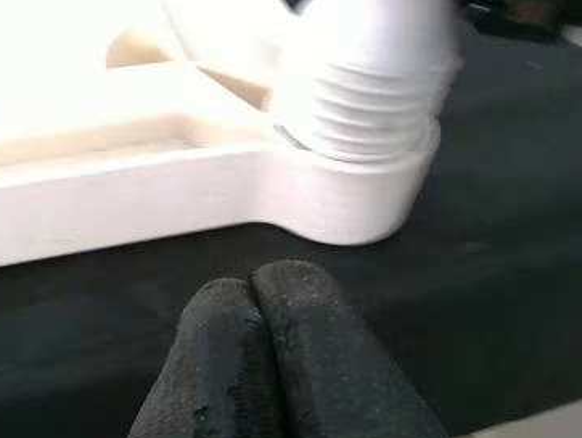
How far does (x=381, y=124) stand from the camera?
0.20 metres

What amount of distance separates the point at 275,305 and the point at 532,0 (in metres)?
0.13

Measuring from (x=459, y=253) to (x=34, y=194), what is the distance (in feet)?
0.46

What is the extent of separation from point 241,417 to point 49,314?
147 millimetres

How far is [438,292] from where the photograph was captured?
221 millimetres

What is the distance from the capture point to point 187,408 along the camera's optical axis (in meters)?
0.07

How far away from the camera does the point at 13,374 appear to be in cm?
18.0

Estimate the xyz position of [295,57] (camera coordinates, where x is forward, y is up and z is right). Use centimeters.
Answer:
(20.4, 5.0, 0.1)

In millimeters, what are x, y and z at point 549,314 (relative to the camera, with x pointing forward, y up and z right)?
(251, -35, 93)

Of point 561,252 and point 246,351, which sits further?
point 561,252

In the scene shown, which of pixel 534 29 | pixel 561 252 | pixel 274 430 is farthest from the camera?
pixel 561 252

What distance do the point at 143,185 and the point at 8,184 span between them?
42mm

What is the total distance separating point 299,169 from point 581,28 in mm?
87

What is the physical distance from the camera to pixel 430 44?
0.19 m

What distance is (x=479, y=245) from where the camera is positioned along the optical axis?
23.6 cm

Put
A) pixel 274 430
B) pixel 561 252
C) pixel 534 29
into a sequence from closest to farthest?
pixel 274 430
pixel 534 29
pixel 561 252

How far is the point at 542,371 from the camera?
269mm

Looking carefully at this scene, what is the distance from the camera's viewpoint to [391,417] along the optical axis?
0.214ft

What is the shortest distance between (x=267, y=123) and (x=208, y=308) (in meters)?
0.15

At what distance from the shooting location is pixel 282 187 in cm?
22.0

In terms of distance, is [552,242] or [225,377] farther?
[552,242]

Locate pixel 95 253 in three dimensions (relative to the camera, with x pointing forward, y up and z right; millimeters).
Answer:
(211, -11, -64)

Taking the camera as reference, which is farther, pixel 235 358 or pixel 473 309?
pixel 473 309
